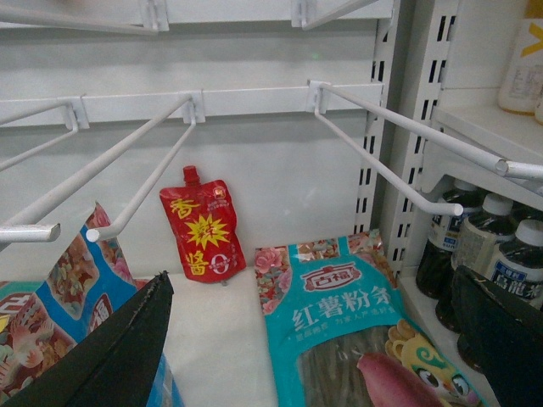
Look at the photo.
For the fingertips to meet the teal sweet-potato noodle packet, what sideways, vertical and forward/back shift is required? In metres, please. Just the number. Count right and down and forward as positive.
+0.068, +0.233, +0.179
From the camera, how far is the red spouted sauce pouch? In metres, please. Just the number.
0.483
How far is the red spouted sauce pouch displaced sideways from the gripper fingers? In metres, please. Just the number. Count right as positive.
-0.116
